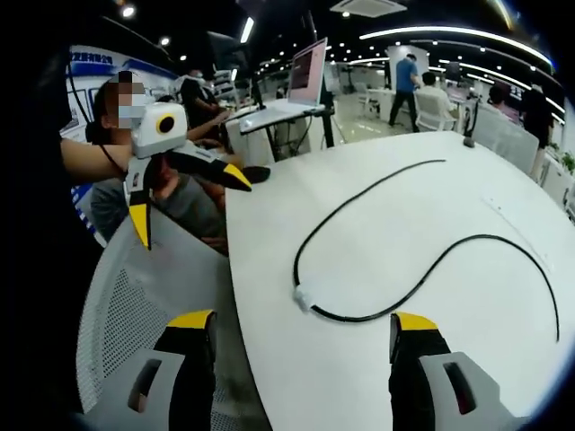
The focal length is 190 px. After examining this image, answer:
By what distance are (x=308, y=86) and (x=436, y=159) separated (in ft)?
1.595

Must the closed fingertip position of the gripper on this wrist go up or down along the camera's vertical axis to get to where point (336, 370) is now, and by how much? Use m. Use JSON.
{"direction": "down", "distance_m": 0.100}

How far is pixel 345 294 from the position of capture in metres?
0.232

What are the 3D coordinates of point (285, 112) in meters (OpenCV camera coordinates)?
(-0.033, -0.348, 0.528)

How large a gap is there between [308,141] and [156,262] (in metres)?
1.959

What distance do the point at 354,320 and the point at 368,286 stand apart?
0.053 meters

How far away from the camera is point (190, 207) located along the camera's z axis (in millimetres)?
631

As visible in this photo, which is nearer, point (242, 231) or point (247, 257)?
point (247, 257)

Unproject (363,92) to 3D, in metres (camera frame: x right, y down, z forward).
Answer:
(1.592, -3.085, 3.495)

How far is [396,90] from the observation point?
7.657 feet

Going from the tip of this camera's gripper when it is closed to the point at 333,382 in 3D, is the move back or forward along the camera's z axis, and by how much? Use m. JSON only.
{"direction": "forward", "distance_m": 0.022}

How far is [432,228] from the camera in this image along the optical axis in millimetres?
281

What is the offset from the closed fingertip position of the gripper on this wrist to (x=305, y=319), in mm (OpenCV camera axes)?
(8, 58, 90)

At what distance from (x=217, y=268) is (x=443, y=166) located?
660 millimetres

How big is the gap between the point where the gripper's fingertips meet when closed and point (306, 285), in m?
0.129

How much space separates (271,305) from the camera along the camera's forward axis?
0.237m

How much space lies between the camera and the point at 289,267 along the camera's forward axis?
28.2 cm

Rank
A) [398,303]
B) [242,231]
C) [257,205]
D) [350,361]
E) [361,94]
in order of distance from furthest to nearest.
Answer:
1. [361,94]
2. [257,205]
3. [242,231]
4. [398,303]
5. [350,361]

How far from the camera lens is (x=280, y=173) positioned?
0.523 meters

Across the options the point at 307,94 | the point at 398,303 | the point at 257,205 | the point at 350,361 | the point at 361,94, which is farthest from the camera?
the point at 361,94

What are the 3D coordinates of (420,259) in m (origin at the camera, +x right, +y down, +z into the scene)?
(0.190, 0.057, 0.243)

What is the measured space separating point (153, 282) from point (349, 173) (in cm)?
47.0

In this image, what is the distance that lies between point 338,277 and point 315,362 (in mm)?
120

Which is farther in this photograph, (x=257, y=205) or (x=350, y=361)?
(x=257, y=205)

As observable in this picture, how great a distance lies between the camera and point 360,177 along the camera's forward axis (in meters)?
0.441

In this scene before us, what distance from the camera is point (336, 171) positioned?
0.480 metres

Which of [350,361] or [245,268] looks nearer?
[350,361]
